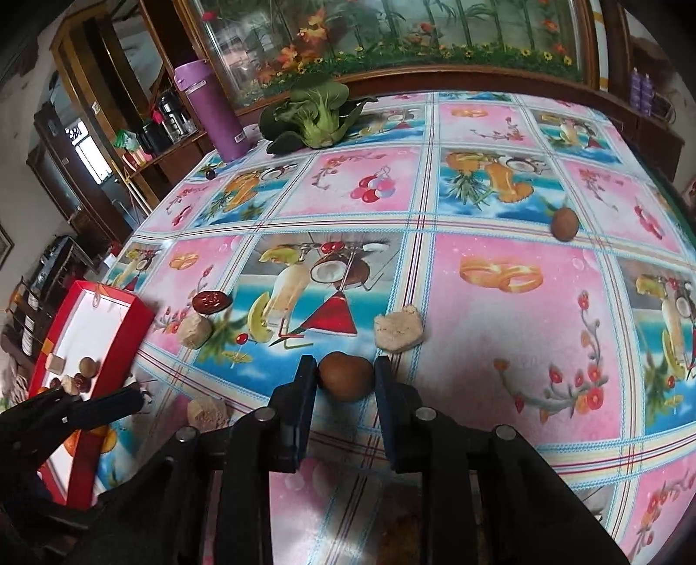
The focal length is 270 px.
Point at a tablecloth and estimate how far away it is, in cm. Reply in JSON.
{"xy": [500, 313], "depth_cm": 12.7}
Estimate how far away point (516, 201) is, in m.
0.172
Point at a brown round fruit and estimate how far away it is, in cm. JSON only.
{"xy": [345, 375], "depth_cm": 11.3}
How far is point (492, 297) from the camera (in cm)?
13.3
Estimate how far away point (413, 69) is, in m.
0.764
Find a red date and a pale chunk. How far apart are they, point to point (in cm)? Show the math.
Red date: at (211, 301), depth ~ 17.9 cm
Pale chunk: at (399, 327), depth ~ 12.6 cm
Difference across the image ~ 12.4 cm
Depth difference = 17.9 - 12.6 = 5.3 cm
Total distance = sqrt(difference across the image**2 + depth difference**2) = sqrt(12.4**2 + 5.3**2) = 13.5 cm
